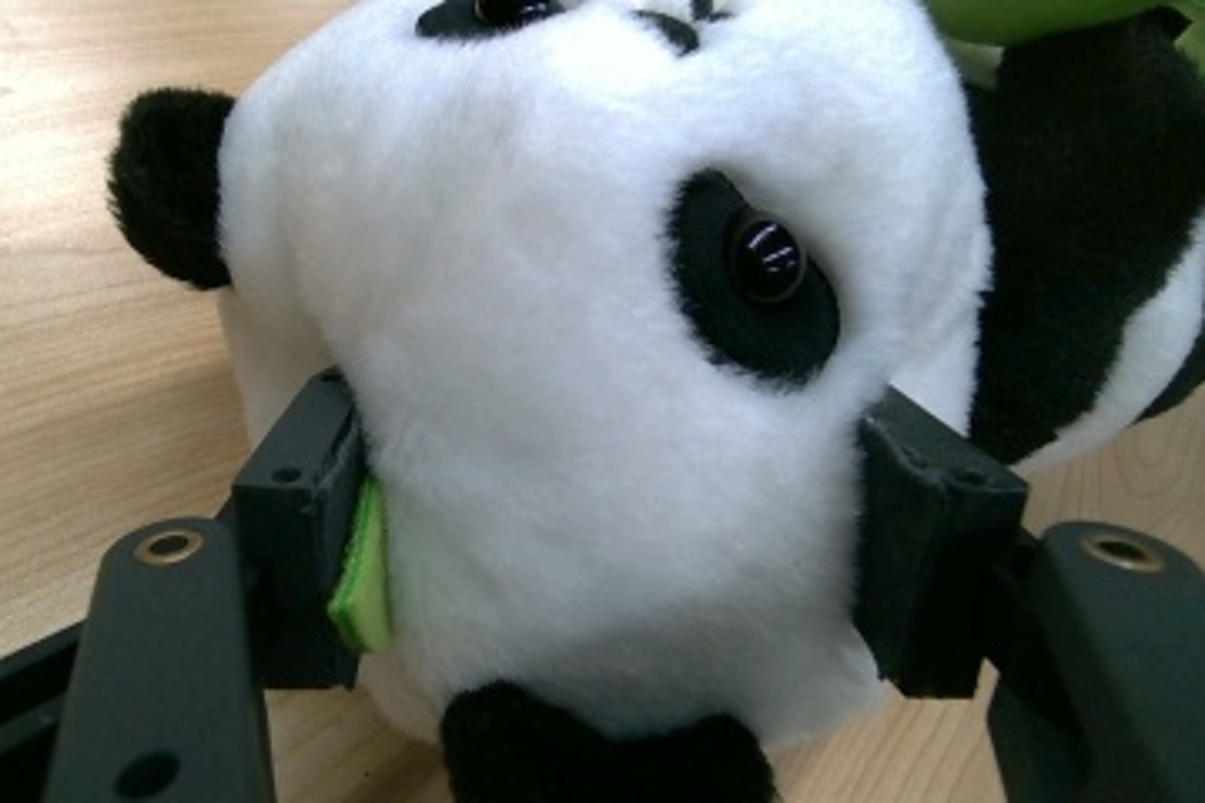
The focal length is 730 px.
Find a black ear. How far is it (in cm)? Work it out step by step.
Pixel: (172, 122)
Opposite edges: (169, 272), (173, 91)
Size in the image = √((173 - 169)² + (272 - 91)²) = 181 px
Physical size ≈ 3.0 cm
Distance from the camera = focal length × physical size / size in the image = 730 × 3.0 / 181 = 12.1 cm
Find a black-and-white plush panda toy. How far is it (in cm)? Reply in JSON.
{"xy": [627, 225], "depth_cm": 8.7}
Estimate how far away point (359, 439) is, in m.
0.088
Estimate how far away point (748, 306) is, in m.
0.091
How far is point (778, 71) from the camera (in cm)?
8.9
